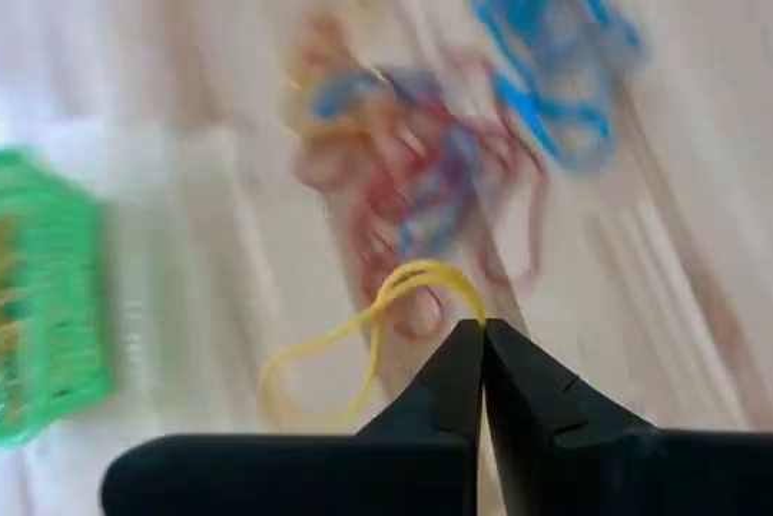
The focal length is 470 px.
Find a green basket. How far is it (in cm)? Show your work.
Position in the image: (43, 353)
Edges: (45, 169), (45, 426)
Apparent span = 426 − 169 = 257 px
Real span ≈ 13.6 cm
Depth = focal length × real span ÷ apparent span = 470 × 13.6 ÷ 257 = 24.9 cm
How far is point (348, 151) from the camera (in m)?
0.277
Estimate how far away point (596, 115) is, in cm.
26.1
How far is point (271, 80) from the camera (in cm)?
29.0
